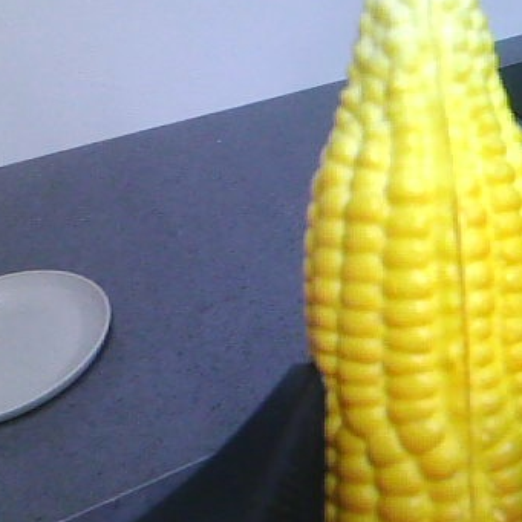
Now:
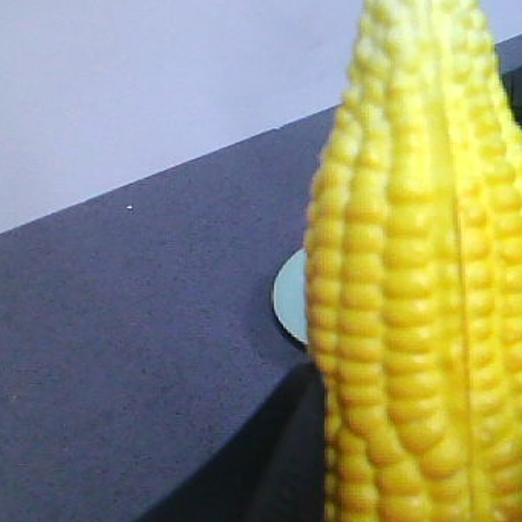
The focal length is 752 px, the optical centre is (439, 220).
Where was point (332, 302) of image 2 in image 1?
moved
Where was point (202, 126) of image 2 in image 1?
[345, 55]
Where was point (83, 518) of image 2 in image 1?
[231, 311]
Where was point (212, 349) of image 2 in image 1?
hidden
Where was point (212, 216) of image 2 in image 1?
hidden
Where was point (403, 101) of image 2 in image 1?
moved
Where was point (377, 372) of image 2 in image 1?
moved
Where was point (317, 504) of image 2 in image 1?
on the gripper
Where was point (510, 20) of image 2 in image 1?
out of view
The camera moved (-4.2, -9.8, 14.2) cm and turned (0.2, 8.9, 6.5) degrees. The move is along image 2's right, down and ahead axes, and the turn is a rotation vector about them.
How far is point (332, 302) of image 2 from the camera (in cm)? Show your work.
Match in image 1: it moved, so can't triangulate
Depth ≈ 10.9 cm
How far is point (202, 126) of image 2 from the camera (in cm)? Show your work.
Match in image 1: (345, 55)
Lens distortion: small
With the camera's turn undone = (345, 55) rotated by (-0.2, -8.9, -6.5) degrees = (205, 71)
Shift in y = 71 - 126 = -55 px
Pixels from centre = 71 - 220 = -149 px
Depth = (focal length * move down - pixels from centre * move ahead) / shift = (752 * (-9.8) - (-149) * 14.2) / (-55) = (-7369.6 - (-2115.8)) / (-55) = -5253.8 / (-55) = 95.5 cm
